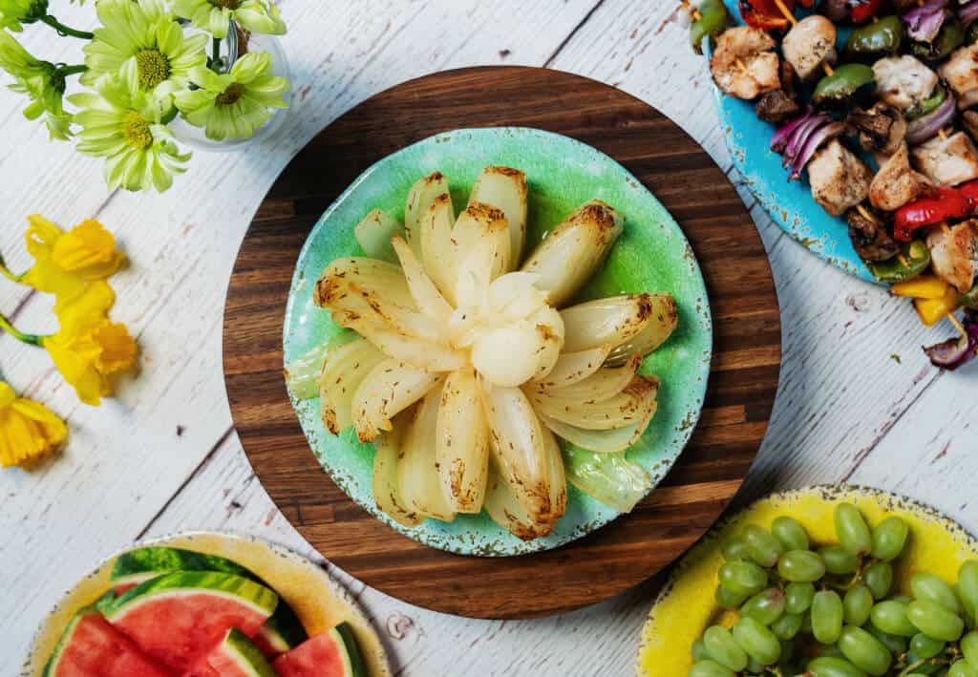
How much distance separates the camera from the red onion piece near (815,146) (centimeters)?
About 68.0 cm

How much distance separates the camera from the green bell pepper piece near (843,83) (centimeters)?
About 67.3 cm

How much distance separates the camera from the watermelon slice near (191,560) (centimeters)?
About 73.8 cm

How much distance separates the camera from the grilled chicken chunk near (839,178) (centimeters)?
About 67.6 cm

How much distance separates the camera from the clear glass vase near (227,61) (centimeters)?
About 65.3 cm

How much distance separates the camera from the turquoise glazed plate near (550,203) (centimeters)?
About 67.2 cm

